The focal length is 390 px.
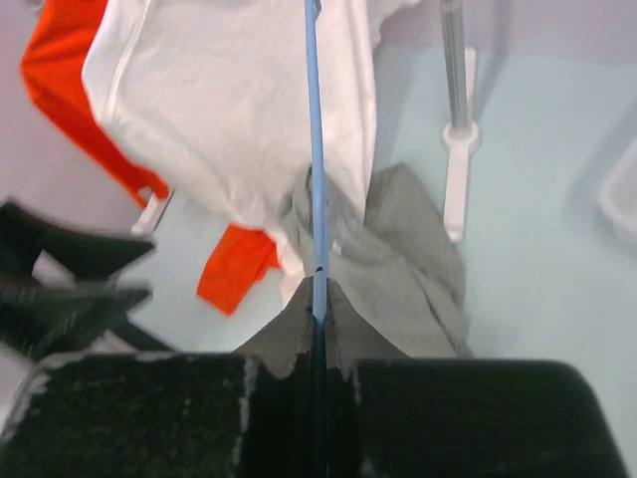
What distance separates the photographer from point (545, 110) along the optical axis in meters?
0.614

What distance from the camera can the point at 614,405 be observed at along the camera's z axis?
1.437ft

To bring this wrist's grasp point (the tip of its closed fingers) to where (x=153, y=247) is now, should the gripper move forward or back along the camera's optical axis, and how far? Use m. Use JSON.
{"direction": "forward", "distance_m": 0.207}

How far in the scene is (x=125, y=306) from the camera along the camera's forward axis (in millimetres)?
280

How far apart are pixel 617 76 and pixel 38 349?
2.633ft

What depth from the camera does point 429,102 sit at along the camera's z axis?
2.273 feet

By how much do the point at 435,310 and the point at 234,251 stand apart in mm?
349

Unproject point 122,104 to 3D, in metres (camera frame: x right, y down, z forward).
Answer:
(-0.203, -0.140, 0.392)

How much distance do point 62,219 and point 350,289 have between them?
55.9 centimetres

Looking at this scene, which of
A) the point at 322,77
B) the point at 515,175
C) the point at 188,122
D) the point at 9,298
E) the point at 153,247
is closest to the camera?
the point at 9,298

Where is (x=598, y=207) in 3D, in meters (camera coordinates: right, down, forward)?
(0.378, -0.047, 0.529)

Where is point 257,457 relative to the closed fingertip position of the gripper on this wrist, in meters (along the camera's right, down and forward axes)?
(-0.005, 0.005, -0.111)

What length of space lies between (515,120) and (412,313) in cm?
37.3

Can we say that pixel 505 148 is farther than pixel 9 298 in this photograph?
Yes

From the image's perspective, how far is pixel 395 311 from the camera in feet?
1.609

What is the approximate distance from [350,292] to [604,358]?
31.2 cm

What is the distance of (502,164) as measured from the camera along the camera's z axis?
60.0 cm

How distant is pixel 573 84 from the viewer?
61.6 cm

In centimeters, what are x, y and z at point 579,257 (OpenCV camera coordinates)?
(34.1, 2.1, 51.1)

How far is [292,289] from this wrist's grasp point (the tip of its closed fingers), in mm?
453

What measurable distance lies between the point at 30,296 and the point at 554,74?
75.7 cm

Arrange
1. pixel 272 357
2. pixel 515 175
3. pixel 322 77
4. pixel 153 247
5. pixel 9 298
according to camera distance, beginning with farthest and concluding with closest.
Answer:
pixel 515 175
pixel 322 77
pixel 153 247
pixel 9 298
pixel 272 357

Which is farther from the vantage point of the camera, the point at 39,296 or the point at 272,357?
the point at 39,296

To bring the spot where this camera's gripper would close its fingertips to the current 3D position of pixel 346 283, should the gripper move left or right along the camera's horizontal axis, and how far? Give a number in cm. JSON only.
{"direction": "right", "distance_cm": 3.2}

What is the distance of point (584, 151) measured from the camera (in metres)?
0.567

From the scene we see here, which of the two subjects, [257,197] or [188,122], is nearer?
[188,122]

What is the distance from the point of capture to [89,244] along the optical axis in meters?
0.336
